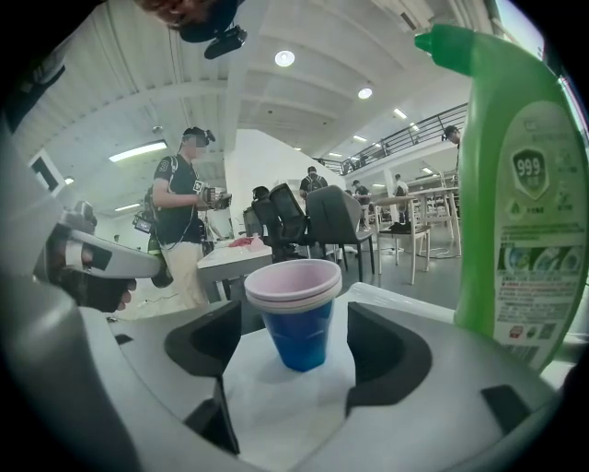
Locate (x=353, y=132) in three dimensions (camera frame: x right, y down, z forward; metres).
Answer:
(2.769, -4.687, 5.440)

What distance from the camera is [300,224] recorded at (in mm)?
1311

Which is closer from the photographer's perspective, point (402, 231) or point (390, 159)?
point (402, 231)

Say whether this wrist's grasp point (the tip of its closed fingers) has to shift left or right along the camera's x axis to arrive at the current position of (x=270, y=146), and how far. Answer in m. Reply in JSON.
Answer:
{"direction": "left", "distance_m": 0.733}

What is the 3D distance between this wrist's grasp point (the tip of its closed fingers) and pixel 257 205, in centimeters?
183.0

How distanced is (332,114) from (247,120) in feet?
13.157

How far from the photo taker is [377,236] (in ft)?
3.721

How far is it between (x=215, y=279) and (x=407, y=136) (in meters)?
6.963

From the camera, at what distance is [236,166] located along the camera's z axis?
270.8 centimetres

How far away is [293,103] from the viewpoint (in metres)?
4.600

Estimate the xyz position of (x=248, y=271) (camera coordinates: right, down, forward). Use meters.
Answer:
(-0.257, 0.217, 0.718)

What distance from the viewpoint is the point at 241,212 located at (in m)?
2.782

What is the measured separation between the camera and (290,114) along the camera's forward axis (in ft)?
17.157

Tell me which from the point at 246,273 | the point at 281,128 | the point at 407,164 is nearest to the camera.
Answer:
the point at 246,273

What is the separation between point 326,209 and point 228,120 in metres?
2.129

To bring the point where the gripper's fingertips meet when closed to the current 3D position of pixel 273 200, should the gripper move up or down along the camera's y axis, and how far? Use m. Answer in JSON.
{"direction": "up", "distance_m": 0.402}

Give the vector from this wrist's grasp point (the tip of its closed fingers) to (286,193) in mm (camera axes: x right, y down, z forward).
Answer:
(-72, -414, 1161)

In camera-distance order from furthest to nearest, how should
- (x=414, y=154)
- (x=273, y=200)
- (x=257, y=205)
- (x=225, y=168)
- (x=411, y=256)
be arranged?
(x=414, y=154) > (x=225, y=168) > (x=257, y=205) > (x=273, y=200) > (x=411, y=256)

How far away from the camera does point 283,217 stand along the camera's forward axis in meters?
1.556

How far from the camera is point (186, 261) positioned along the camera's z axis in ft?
2.317

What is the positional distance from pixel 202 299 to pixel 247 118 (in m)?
6.959

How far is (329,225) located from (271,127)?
23.081 feet

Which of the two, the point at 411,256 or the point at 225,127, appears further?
the point at 225,127

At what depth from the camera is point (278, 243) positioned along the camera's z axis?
5.891 feet

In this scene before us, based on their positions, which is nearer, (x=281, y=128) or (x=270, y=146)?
(x=270, y=146)

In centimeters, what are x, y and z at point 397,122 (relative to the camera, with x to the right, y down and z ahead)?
(429.6, -461.5, 412.7)

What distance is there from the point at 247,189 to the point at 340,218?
9.374 ft
